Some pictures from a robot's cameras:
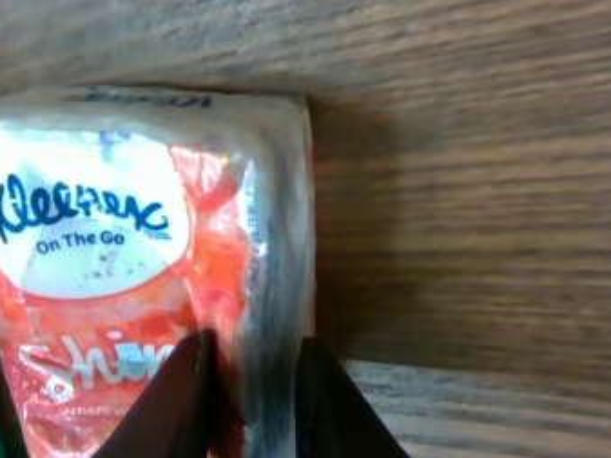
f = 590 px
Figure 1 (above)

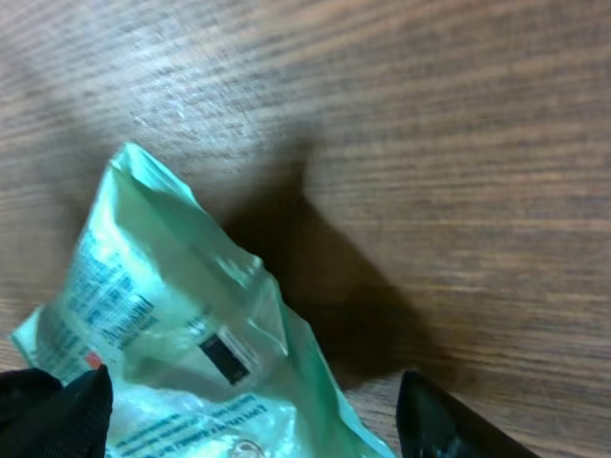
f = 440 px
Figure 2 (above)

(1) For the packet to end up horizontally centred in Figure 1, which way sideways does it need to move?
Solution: right
